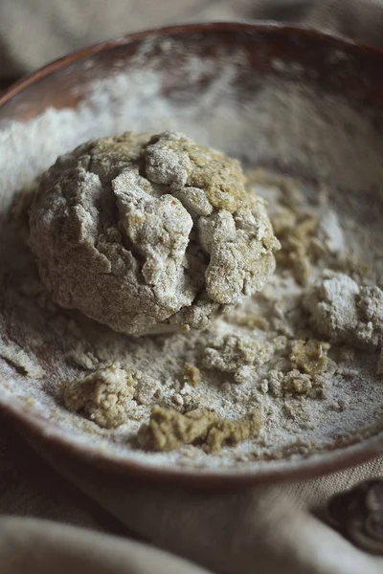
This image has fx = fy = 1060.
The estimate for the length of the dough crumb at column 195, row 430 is fifty-six millimetres.
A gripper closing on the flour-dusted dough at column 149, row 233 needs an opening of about one hundred eighteen millimetres.
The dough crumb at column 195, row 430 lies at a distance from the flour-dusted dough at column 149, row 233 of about ninety-three millimetres.
